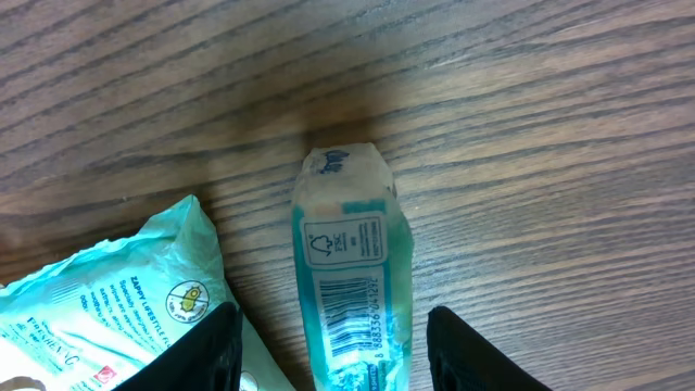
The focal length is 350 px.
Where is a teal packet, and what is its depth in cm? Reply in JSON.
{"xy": [351, 229], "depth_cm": 7.6}
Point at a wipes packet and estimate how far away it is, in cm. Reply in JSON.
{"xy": [98, 313], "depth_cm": 10.3}
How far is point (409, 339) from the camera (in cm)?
9.3
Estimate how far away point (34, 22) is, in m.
0.108
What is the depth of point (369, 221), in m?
0.076
